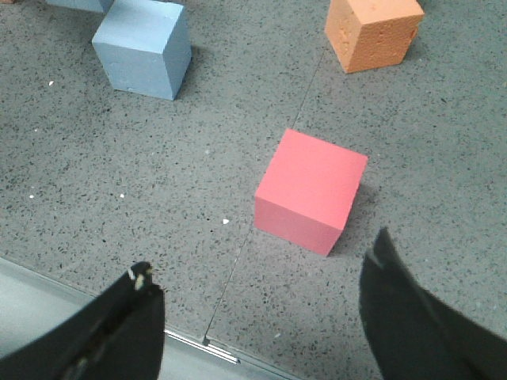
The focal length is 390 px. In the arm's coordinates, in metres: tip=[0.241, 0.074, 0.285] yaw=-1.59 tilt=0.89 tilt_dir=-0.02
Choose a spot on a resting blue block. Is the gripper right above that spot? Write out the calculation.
Resting blue block: pixel (141, 43)
Where the gripper would land: (262, 357)
Gap right in the picture ≈ -0.092 m
Gap up in the picture ≈ 0.230 m
Picture right, in the arm's axes = (cos(yaw), sin(yaw)) = (cos(-1.59), sin(-1.59)) = (-0.019, -1.000)
Picture up, in the arm's axes = (-sin(yaw), cos(yaw)) = (1.000, -0.019)
Move = gap right * picture right + gap up * picture up = -0.092 * (-0.019, -1.000) + 0.230 * (1.000, -0.019) = (0.232, 0.088) m
Goal = tip + move = (0.241, 0.074) + (0.232, 0.088) = (0.473, 0.162) m
Distance to move = sqrt(0.232^2 + 0.088^2) = 0.248 m
Lined up (within 0.02 m)? 0.248 >= 0.02, so no
